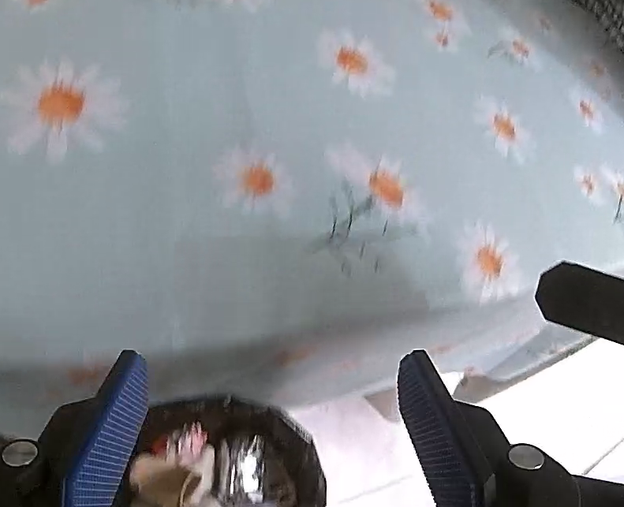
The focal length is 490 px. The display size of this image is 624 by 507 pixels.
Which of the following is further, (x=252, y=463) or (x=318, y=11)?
(x=252, y=463)

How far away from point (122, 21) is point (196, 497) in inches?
18.76

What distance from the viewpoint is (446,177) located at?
289 mm

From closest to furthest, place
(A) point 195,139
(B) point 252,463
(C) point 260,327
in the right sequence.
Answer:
(C) point 260,327 < (A) point 195,139 < (B) point 252,463

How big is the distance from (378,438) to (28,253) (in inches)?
44.11

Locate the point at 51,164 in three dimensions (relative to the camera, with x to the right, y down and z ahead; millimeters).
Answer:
(-113, -39, 188)

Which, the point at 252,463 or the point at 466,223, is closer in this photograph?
the point at 466,223

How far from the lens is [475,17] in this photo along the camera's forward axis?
0.422 meters

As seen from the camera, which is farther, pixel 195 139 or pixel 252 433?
pixel 252 433

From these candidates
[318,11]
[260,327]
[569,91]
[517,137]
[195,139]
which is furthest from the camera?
[569,91]

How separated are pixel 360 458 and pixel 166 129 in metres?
1.067

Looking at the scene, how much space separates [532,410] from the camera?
1.350 metres

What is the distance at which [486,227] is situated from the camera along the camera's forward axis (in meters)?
0.286

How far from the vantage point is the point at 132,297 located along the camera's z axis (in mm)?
182

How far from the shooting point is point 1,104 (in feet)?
0.617

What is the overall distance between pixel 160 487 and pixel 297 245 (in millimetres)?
387

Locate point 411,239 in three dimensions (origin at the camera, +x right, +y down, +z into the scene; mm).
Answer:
(53, -7, 255)

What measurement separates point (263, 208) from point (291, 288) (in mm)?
40

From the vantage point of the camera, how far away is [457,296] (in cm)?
25.3

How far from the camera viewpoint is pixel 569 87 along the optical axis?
1.481 feet

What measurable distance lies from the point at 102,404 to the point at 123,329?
0.091 metres

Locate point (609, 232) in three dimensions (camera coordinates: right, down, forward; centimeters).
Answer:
(25.3, -1.6, 35.9)

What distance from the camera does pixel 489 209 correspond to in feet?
0.968
